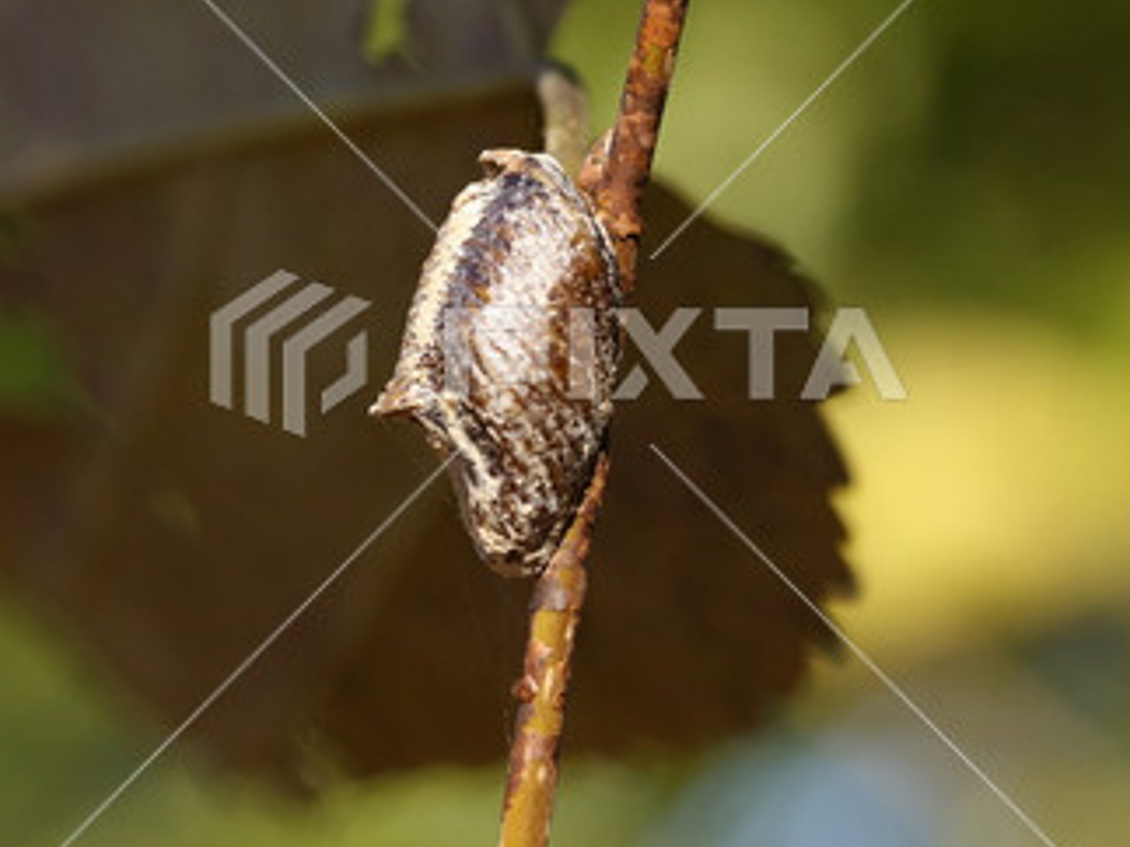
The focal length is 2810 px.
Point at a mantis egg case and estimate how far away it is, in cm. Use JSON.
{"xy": [516, 355], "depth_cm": 14.0}
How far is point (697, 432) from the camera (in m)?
0.189
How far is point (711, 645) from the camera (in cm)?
20.8
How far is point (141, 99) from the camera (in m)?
0.206
